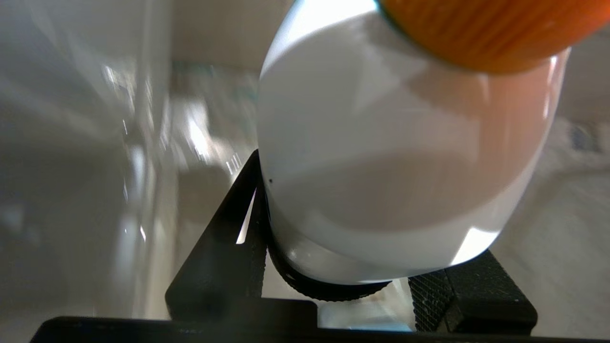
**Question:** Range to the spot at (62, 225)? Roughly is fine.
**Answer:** 43 centimetres

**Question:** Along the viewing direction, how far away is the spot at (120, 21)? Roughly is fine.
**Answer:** 46 centimetres

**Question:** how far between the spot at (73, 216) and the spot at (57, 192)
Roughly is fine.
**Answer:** 4 centimetres

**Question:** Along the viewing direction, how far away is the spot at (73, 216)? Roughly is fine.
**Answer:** 44 centimetres

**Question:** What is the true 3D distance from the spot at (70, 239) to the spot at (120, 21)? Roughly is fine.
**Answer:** 33 centimetres

